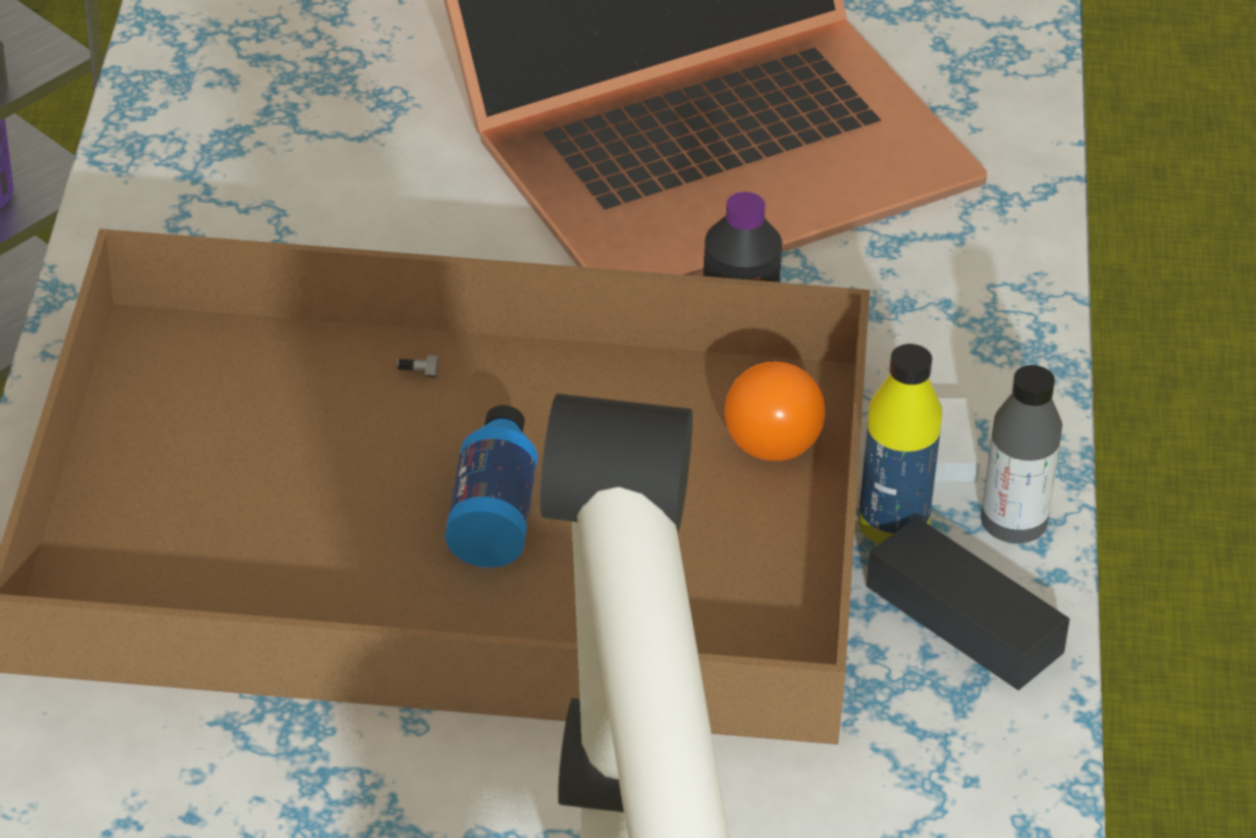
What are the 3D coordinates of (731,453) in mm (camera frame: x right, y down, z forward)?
(79, 26, 2657)

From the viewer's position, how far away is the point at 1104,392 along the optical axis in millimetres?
3730

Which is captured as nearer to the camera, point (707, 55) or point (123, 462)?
point (123, 462)

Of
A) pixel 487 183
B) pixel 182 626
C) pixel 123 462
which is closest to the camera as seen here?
pixel 182 626

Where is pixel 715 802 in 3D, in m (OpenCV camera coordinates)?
(0.046, 0.200, 1.823)

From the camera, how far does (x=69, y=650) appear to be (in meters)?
2.458

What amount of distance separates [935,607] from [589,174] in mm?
559

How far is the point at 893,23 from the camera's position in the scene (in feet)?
10.040

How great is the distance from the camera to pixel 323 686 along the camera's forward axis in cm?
245.9

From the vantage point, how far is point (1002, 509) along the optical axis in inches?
101.60

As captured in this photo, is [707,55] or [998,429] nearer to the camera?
[998,429]

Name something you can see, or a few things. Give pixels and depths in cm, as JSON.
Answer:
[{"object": "block", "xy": [958, 443], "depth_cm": 264.8}, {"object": "laptop", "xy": [696, 122], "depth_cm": 293.2}]

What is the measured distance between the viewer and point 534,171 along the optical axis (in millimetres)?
2882

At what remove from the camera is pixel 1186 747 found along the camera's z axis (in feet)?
11.049

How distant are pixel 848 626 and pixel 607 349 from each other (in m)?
0.403

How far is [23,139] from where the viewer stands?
370.8cm

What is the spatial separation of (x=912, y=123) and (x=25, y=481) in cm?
84.8

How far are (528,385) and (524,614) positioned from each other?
24.4cm
